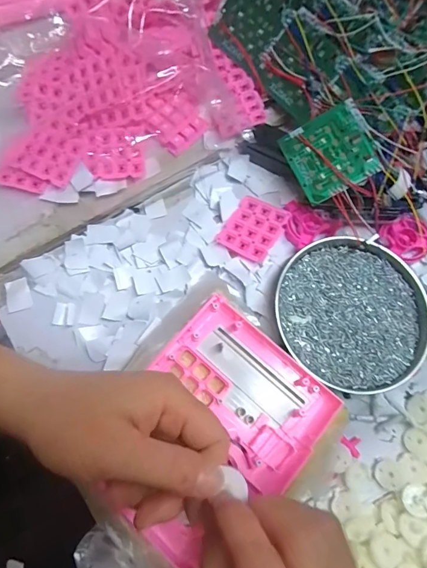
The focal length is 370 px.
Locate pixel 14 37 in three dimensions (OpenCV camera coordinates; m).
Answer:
(-0.208, -0.258, 0.384)

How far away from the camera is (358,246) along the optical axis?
34.7 centimetres

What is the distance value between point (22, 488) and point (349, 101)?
1.597ft

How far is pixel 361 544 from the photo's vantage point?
28.1cm

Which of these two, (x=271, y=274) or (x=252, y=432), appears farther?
(x=271, y=274)

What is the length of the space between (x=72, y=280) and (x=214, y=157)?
0.186 metres

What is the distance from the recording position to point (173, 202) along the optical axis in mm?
372

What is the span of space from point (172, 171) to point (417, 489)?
35.1cm

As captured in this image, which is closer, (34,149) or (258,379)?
(258,379)

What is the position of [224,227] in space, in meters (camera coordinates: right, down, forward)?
(0.011, -0.055, 0.357)

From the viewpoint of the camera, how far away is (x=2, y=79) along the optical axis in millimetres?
383

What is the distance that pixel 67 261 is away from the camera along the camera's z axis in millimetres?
343

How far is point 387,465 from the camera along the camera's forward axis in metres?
0.307

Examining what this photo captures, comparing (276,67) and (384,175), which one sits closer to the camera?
(384,175)

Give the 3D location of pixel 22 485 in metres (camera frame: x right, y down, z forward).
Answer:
(-0.191, 0.201, 0.367)

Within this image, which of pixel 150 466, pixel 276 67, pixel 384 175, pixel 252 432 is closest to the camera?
pixel 150 466

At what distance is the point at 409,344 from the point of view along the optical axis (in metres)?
0.326

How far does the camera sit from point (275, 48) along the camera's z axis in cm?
36.7

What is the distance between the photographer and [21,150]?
346mm

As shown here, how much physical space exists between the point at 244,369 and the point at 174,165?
8.36 inches

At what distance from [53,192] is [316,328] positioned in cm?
27.7

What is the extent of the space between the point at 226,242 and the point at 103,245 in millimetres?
117

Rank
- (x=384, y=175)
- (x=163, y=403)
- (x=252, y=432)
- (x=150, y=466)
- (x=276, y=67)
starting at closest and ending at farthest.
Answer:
1. (x=150, y=466)
2. (x=163, y=403)
3. (x=252, y=432)
4. (x=384, y=175)
5. (x=276, y=67)
